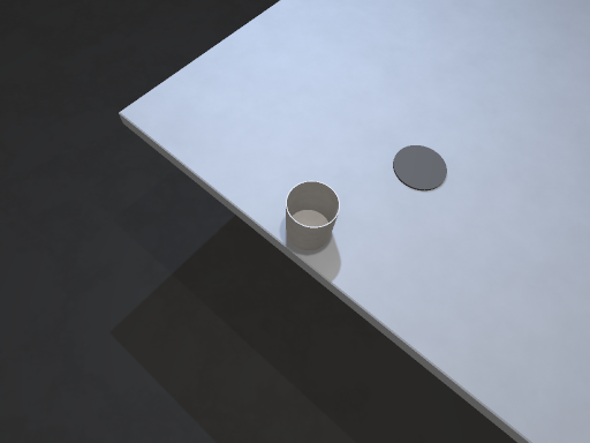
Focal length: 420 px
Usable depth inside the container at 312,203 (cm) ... 7 centimeters
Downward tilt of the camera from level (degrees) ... 62 degrees
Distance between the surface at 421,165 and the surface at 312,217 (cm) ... 20 centimeters
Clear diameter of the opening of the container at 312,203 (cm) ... 7 centimeters
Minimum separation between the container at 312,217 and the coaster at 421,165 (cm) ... 14 centimeters
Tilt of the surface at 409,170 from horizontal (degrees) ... 0 degrees
